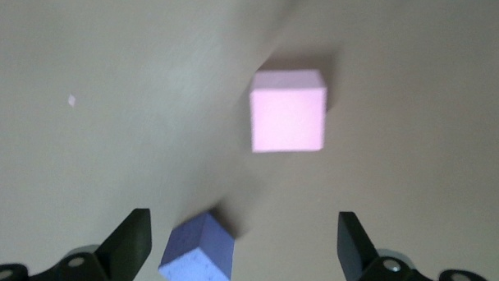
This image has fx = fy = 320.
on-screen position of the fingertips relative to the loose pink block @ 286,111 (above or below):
below
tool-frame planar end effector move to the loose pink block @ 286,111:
right: 1.1in, then up: 1.9in
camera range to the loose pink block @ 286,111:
11.0in
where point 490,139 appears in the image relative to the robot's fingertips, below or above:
above
